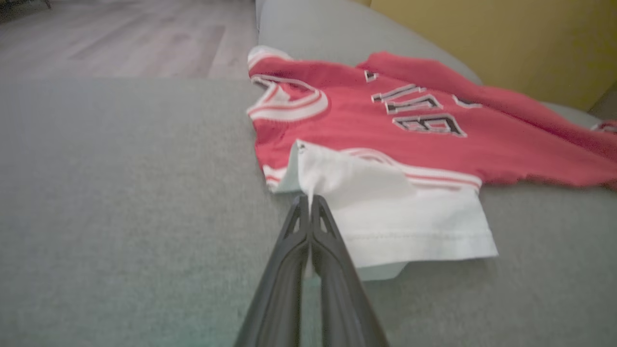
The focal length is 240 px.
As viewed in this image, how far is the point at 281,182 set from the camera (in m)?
0.149

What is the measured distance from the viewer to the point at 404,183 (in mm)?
153

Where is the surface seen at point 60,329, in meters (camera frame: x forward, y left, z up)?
(0.093, 0.106, -0.062)

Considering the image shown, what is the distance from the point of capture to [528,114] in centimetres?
26.3

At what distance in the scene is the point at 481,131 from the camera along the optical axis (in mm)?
237

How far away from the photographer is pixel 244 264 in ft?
0.400

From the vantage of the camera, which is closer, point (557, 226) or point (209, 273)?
point (209, 273)

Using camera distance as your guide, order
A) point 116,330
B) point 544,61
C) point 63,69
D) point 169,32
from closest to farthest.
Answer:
point 116,330, point 544,61, point 63,69, point 169,32

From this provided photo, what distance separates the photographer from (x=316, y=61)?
29.4 cm

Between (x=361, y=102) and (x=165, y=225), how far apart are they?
21.5cm

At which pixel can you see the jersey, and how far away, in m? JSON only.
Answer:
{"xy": [433, 144], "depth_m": 0.214}

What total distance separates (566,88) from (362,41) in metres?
0.525

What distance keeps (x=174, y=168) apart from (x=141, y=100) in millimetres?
124

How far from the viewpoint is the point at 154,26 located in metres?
1.667

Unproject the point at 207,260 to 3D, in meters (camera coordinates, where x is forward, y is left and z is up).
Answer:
(0.122, 0.053, -0.040)

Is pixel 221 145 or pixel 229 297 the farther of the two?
pixel 221 145

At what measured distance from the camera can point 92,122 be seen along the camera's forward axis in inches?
7.80

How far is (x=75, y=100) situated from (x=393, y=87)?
33.6 cm
